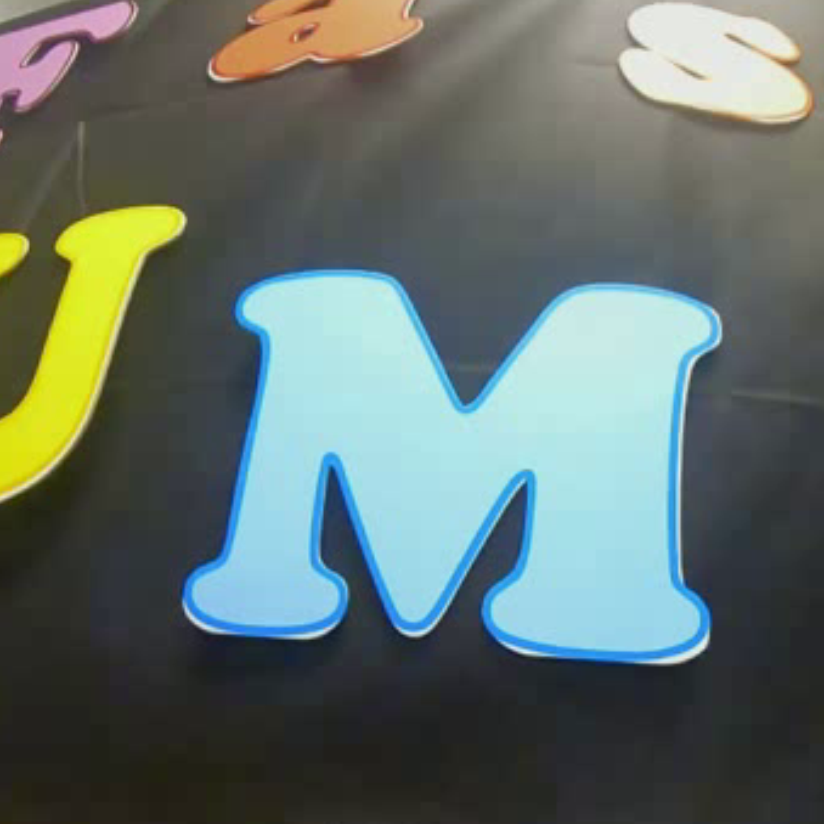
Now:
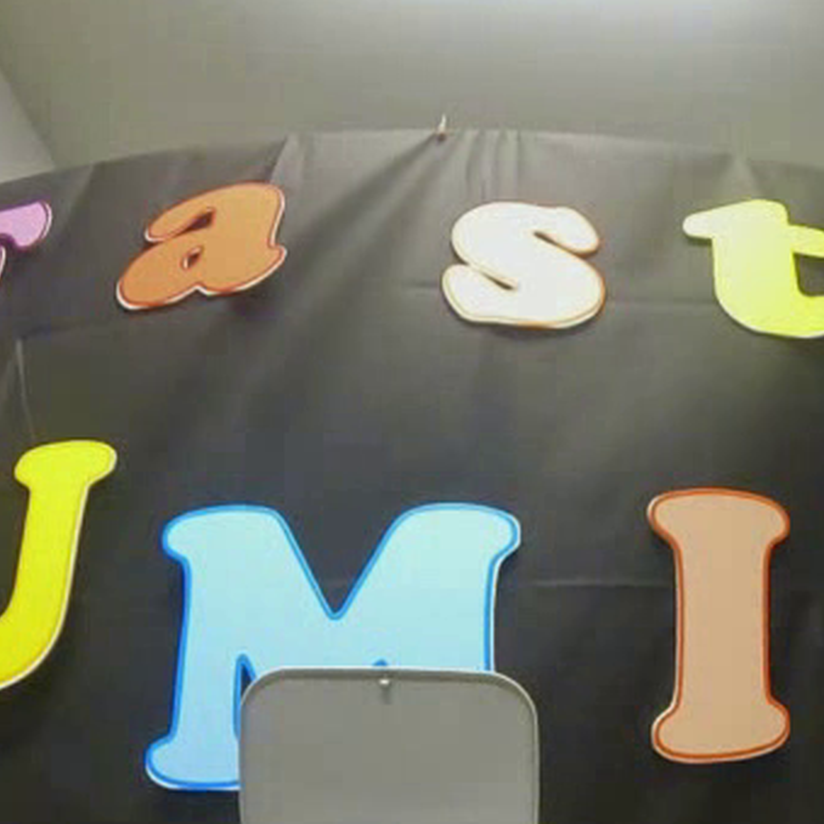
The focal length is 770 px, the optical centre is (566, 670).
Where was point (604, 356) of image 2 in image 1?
[815, 158]
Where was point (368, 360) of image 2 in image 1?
[523, 127]
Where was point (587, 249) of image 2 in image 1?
[786, 57]
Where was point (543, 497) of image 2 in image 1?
[748, 292]
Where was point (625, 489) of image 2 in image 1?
out of view
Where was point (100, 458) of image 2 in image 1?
[165, 222]
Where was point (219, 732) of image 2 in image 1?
[289, 558]
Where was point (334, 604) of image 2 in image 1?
[464, 393]
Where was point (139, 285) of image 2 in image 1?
[236, 60]
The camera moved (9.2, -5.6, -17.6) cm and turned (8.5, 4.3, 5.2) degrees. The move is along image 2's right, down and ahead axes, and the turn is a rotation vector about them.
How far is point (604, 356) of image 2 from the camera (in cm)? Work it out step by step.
Same point in image 1: (815, 158)
Lens distortion: too large to triangulate
Estimated depth ≈ 75.7 cm
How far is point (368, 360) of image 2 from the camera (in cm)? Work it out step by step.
Same point in image 1: (523, 127)
Lens distortion: too large to triangulate
Estimated depth ≈ 72.4 cm
